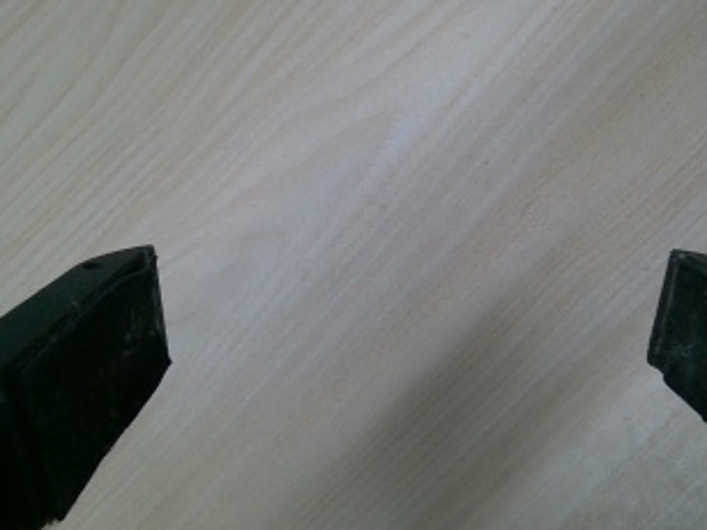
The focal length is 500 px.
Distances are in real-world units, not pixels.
point (x=17, y=296)–point (x=335, y=395) distance - 13.6 centimeters.
depth to point (x=579, y=517) - 14.3 centimeters.
closest between point (x=17, y=296) and point (x=390, y=326) - Point (x=390, y=326).
depth at point (x=535, y=217) - 16.1 centimeters.
3D dist point (x=535, y=217) to point (x=579, y=517) - 9.1 centimeters.
range to point (x=544, y=284) - 15.7 centimeters.
viewer distance to point (x=680, y=411) - 14.2 centimeters.
3D dist point (x=544, y=284) to point (x=680, y=411) - 5.3 centimeters.
